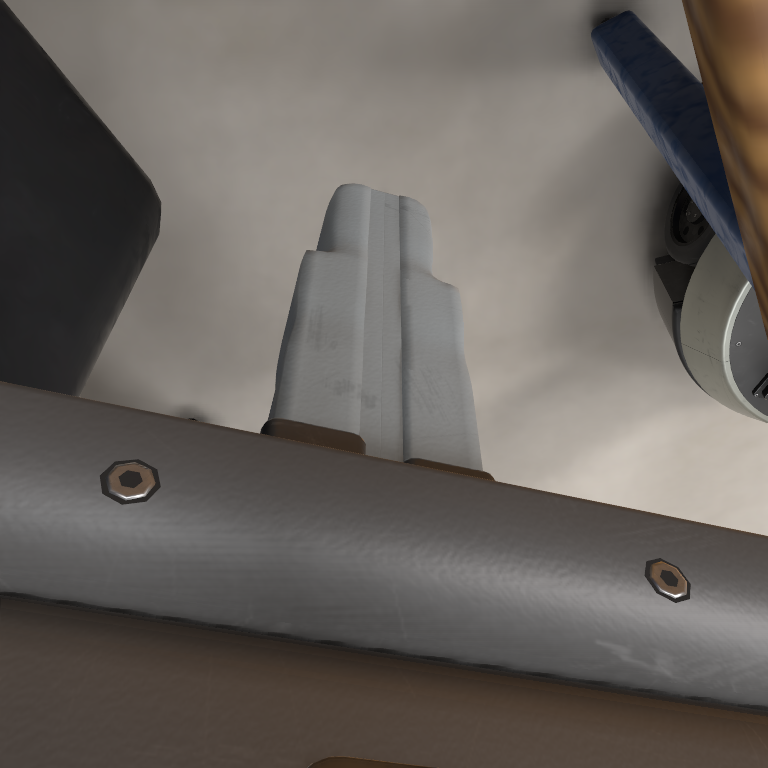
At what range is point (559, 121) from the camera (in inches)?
41.41

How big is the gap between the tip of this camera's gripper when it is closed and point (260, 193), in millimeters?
1040

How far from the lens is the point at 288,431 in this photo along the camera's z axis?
0.081 m

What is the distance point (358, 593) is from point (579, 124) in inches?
43.92

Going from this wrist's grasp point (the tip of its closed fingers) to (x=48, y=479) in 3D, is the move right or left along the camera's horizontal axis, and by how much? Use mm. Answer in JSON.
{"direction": "left", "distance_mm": 25}

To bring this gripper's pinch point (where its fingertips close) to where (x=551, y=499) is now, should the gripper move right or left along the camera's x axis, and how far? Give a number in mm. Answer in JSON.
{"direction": "right", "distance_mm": 20}

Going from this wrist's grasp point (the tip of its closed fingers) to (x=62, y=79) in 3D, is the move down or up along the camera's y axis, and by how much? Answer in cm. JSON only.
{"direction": "up", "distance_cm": 18.4}

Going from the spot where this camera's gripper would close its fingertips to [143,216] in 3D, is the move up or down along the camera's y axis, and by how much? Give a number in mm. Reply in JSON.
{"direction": "up", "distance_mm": 94}

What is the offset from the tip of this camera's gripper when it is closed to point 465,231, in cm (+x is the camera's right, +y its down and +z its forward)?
(13.8, -22.2, 102.5)

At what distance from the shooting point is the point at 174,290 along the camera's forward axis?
125.8 cm

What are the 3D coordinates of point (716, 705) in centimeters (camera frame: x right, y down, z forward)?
(2.9, 2.8, 6.1)

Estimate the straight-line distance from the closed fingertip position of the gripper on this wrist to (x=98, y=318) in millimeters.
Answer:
345

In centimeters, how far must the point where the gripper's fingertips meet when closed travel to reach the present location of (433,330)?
4.7

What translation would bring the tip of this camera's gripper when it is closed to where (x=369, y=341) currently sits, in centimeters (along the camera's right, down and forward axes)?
(0.0, 2.6, -4.5)

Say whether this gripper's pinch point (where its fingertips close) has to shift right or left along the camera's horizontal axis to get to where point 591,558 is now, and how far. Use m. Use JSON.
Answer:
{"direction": "right", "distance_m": 0.022}

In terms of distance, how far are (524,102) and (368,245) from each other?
1010 millimetres

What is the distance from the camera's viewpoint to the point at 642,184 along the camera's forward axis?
111.7 cm

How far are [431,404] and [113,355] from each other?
4.489 ft

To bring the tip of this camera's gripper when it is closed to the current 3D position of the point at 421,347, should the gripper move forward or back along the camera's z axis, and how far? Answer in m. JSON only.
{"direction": "back", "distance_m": 0.044}

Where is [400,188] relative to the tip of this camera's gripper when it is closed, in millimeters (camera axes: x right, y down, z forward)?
(29, -279, 976)
